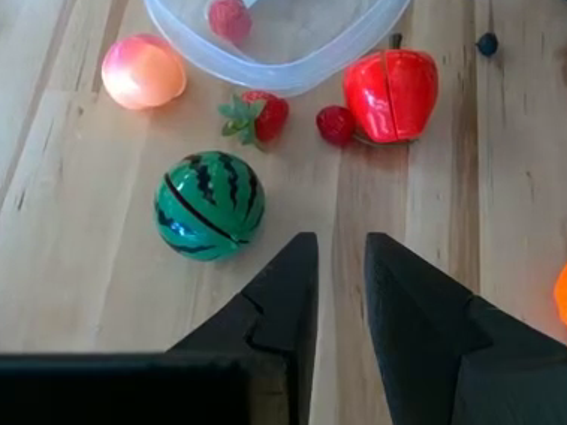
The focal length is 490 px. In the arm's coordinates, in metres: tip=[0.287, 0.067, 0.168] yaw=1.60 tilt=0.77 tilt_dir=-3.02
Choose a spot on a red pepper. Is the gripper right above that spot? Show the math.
Red pepper: at (392, 96)
Spot straight below the gripper: (356, 336)
Offset right in the image ≈ 0.027 m
Offset up in the image ≈ 0.128 m
Image right, in the arm's axes = (cos(yaw), sin(yaw)) = (cos(1.60), sin(1.60)) = (-0.029, 1.000)
Image up, in the arm's axes = (-sin(yaw), cos(yaw)) = (-1.000, -0.029)
Move = offset right × image right + offset up × image up = 0.027 × (-0.029, 1.000) + 0.128 × (-1.000, -0.029) = (-0.129, 0.023) m
Goal = tip + move = (0.287, 0.067) + (-0.129, 0.023) = (0.158, 0.090) m
Length of the move = √((-0.129)² + 0.023²) = 0.131 m
Lined up (within 0.02 m)? 0.131 ≥ 0.02, so no
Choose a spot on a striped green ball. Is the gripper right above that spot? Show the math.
Striped green ball: at (210, 204)
Spot straight below the gripper: (356, 336)
Offset right in the image ≈ -0.072 m
Offset up in the image ≈ 0.060 m
Image right, in the arm's axes = (cos(yaw), sin(yaw)) = (cos(1.60), sin(1.60)) = (-0.029, 1.000)
Image up, in the arm's axes = (-sin(yaw), cos(yaw)) = (-1.000, -0.029)
Move = offset right × image right + offset up × image up = -0.072 × (-0.029, 1.000) + 0.060 × (-1.000, -0.029) = (-0.058, -0.074) m
Goal = tip + move = (0.287, 0.067) + (-0.058, -0.074) = (0.229, -0.007) m
Length of the move = √((-0.058)² + (-0.074)²) = 0.094 m
Lined up (within 0.02 m)? 0.094 ≥ 0.02, so no
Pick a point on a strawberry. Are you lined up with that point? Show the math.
Strawberry: at (259, 117)
Spot straight below the gripper: (356, 336)
Offset right in the image ≈ -0.055 m
Offset up in the image ≈ 0.129 m
Image right, in the arm's axes = (cos(yaw), sin(yaw)) = (cos(1.60), sin(1.60)) = (-0.029, 1.000)
Image up, in the arm's axes = (-sin(yaw), cos(yaw)) = (-1.000, -0.029)
Move = offset right × image right + offset up × image up = -0.055 × (-0.029, 1.000) + 0.129 × (-1.000, -0.029) = (-0.127, -0.059) m
Goal = tip + move = (0.287, 0.067) + (-0.127, -0.059) = (0.160, 0.008) m
Length of the move = √((-0.127)² + (-0.059)²) = 0.140 m
Lined up (within 0.02 m)? 0.140 ≥ 0.02, so no
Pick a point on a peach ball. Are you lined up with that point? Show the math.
Peach ball: at (141, 72)
Spot straight below the gripper: (356, 336)
Offset right in the image ≈ -0.130 m
Offset up in the image ≈ 0.158 m
Image right, in the arm's axes = (cos(yaw), sin(yaw)) = (cos(1.60), sin(1.60)) = (-0.029, 1.000)
Image up, in the arm's axes = (-sin(yaw), cos(yaw)) = (-1.000, -0.029)
Move = offset right × image right + offset up × image up = -0.130 × (-0.029, 1.000) + 0.158 × (-1.000, -0.029) = (-0.154, -0.135) m
Goal = tip + move = (0.287, 0.067) + (-0.154, -0.135) = (0.133, -0.068) m
Length of the move = √((-0.154)² + (-0.135)²) = 0.205 m
Lined up (within 0.02 m)? 0.205 ≥ 0.02, so no
